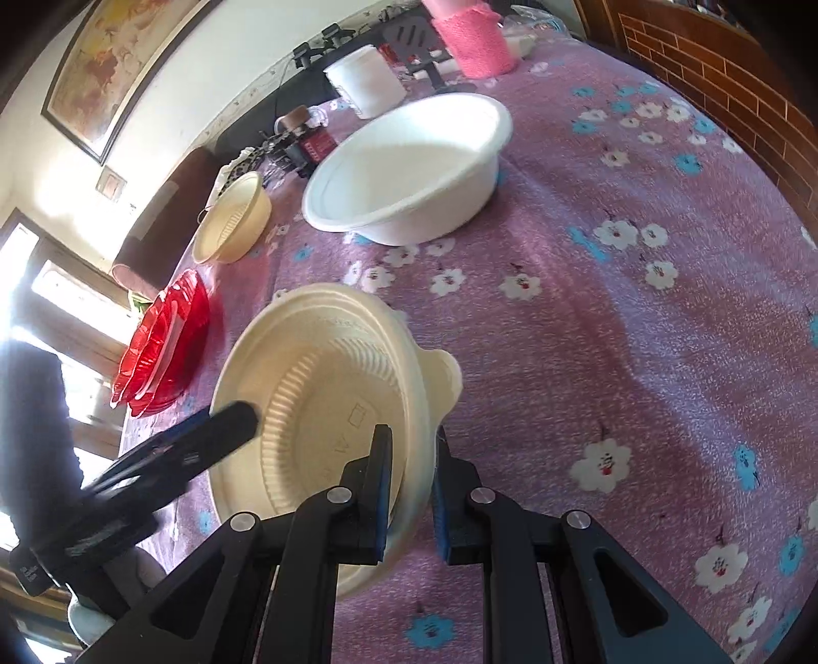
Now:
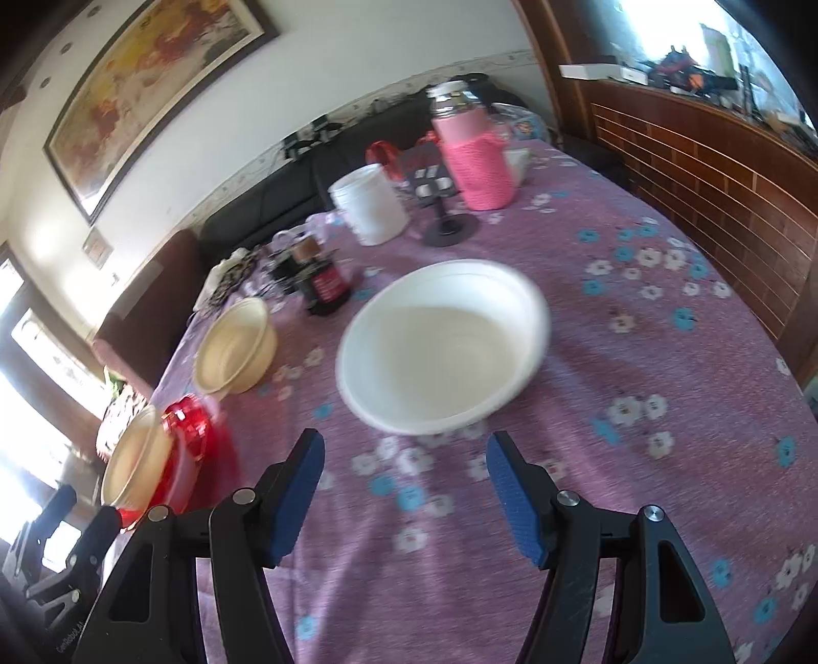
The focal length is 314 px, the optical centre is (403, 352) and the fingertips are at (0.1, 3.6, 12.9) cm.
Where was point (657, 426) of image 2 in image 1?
[656, 255]
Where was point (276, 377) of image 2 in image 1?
[267, 238]
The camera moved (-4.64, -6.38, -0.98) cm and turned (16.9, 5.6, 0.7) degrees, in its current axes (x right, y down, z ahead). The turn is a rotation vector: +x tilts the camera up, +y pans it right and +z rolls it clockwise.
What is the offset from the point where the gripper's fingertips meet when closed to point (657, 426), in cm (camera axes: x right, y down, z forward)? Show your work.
Same point in image 1: (656, 255)
Lens distortion: too large to triangulate
Depth by eye ≈ 15.3 cm
Right of the camera ≈ 16.8 cm
Down from the camera ≈ 4.9 cm
Offset = (right, down, depth) − fingertips = (16.8, 4.9, 15.3) − (0.1, 3.6, 12.9) = (16.7, 1.3, 2.4) cm
Between the fingers? no
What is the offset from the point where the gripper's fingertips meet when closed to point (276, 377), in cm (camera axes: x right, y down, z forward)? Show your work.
Same point in image 1: (267, 238)
Lens distortion: too large to triangulate
Depth by eye ≈ 34.9 cm
Right of the camera ≈ -15.0 cm
Down from the camera ≈ 2.9 cm
Offset = (right, down, depth) − fingertips = (-15.0, 2.9, 34.9) − (0.1, 3.6, 12.9) = (-15.1, -0.7, 22.0) cm
Between the fingers? no
